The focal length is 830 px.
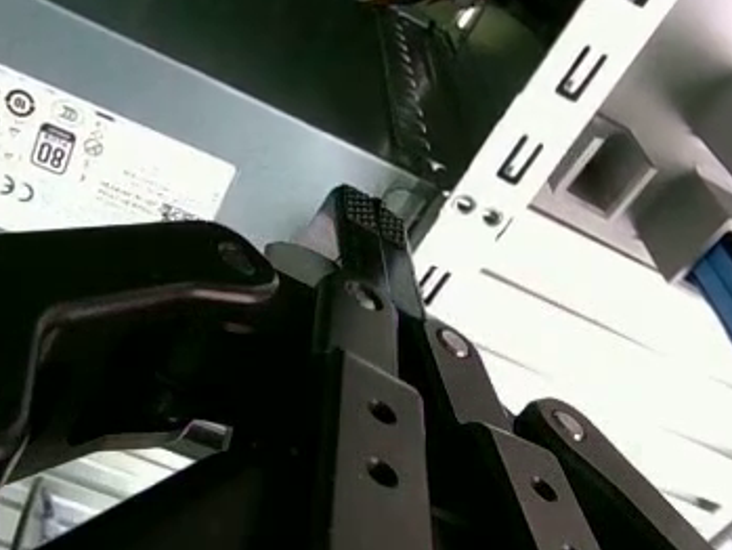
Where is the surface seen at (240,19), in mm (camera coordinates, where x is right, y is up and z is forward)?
(-35, 71, 229)

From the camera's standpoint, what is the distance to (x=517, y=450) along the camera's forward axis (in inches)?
4.00

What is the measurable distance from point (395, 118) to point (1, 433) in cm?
17.3

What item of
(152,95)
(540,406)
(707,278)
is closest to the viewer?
(540,406)

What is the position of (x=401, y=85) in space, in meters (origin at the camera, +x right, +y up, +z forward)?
(0.010, 0.058, 0.255)

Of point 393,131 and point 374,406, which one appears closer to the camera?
point 374,406

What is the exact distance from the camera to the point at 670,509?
11.1cm

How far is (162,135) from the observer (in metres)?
0.196

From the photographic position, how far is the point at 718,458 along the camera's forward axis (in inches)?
19.07

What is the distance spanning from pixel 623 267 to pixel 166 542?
36.8cm

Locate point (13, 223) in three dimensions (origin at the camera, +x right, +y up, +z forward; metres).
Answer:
(-0.091, 0.013, 0.207)

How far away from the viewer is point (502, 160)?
0.186 m

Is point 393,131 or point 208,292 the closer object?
point 208,292

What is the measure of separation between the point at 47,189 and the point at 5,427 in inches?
5.74

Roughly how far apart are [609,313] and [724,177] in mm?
88

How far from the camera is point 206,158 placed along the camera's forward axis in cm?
20.0

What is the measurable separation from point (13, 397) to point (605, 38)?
14.0 cm

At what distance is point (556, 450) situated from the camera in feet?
0.378

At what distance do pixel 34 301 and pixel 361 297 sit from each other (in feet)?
0.172

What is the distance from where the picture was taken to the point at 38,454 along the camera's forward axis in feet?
0.296

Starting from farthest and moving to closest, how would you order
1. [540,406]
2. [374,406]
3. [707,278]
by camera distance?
[707,278] > [540,406] > [374,406]

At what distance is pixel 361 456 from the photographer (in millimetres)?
85

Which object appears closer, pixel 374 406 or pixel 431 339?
pixel 374 406
